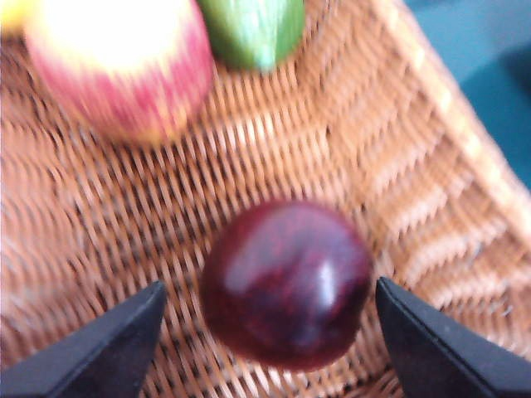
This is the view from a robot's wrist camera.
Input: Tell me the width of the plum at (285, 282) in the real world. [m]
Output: 0.056
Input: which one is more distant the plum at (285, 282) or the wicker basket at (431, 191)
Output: wicker basket
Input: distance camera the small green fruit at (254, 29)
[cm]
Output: 16.7
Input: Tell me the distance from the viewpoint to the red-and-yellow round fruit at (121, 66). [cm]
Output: 13.6
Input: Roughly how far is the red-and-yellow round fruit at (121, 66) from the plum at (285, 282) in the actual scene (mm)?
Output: 96
